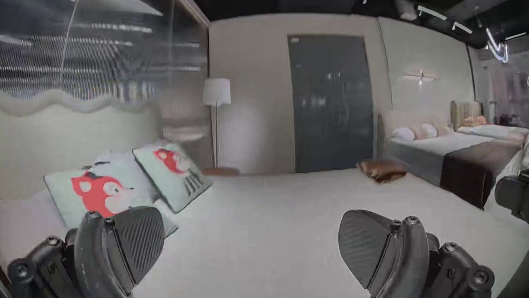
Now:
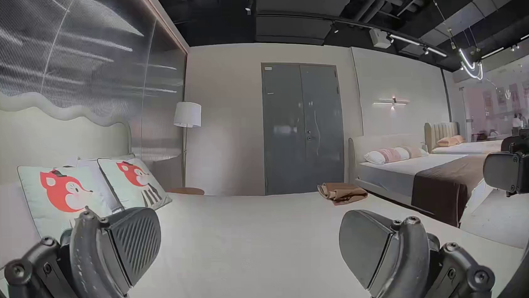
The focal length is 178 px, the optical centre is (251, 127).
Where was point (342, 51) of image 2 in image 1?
[370, 21]
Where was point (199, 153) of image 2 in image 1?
[228, 130]
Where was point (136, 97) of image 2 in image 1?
[162, 78]
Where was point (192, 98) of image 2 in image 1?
[218, 74]
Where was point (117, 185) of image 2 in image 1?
[157, 176]
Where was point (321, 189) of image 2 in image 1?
[360, 166]
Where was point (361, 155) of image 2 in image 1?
[390, 131]
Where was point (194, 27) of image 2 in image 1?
[214, 1]
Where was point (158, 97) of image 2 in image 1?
[184, 76]
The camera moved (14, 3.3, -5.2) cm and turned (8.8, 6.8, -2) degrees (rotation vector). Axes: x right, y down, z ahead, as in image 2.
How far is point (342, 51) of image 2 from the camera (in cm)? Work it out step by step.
Match in image 1: (370, 21)
Lens distortion: too large to triangulate
Depth by eye ~ 306.9 cm
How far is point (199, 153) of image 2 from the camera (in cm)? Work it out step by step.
Match in image 1: (228, 130)
Lens distortion: small
Corrected for the turn = (228, 130) rotated by (-8.8, -6.8, 2) degrees = (205, 157)
Disparity in x = 205 - 199 = 6 px, too small to triangulate
Depth by eye ~ 285.7 cm
